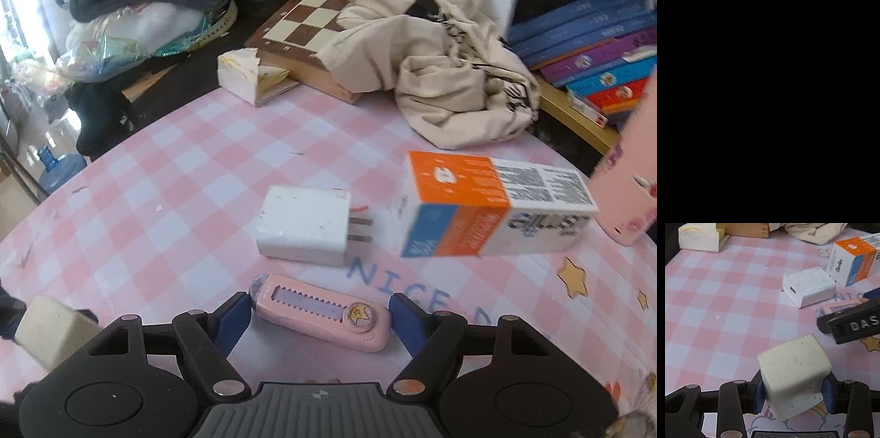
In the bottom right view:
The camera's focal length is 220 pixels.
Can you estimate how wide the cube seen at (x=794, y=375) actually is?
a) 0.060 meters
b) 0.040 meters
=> b
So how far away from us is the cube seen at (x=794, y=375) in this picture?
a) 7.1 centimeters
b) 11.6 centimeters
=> b
